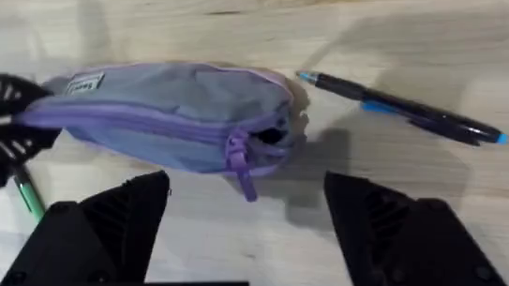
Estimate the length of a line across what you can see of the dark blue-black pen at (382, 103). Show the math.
Actual size ≈ 14.9 cm
Edges: (297, 76), (505, 143)
Apparent size = √((505 − 297)² + (143 − 76)²) = 219 px
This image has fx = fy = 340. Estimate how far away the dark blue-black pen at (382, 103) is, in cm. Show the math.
Depth = focal length × actual size ÷ apparent size = 340 × 14.9 ÷ 219 = 23.1 cm
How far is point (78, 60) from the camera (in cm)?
33.3
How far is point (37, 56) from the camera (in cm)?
34.8
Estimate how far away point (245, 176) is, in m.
0.212
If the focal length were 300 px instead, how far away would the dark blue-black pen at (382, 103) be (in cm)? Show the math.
Depth = focal length × actual size ÷ apparent size = 300 × 14.9 ÷ 219 = 20.4 cm
